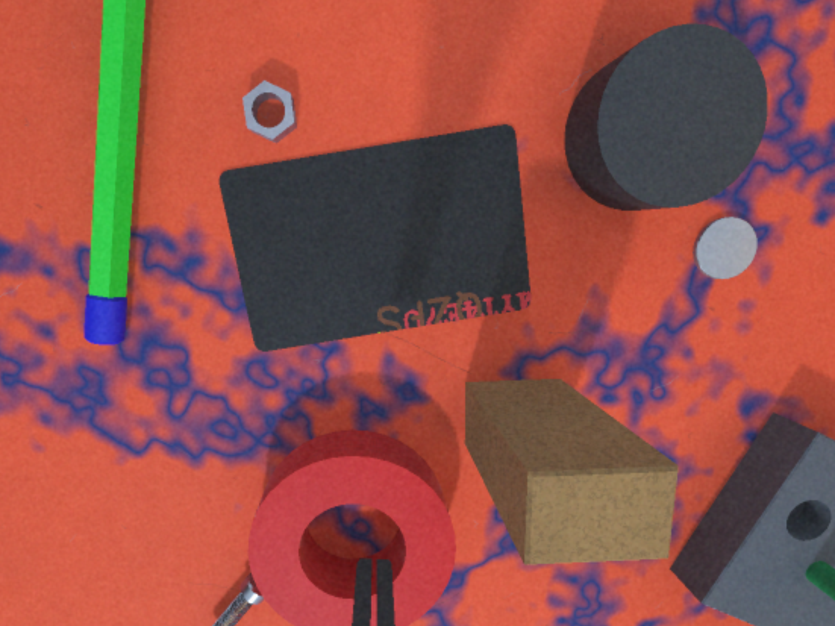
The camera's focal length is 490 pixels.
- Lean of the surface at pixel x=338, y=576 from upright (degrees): 0 deg
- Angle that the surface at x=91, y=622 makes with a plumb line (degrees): 90 deg
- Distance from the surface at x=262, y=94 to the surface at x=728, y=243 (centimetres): 14 centimeters
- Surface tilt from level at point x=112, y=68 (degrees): 0 deg
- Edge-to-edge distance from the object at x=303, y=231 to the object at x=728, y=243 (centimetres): 5 centimeters
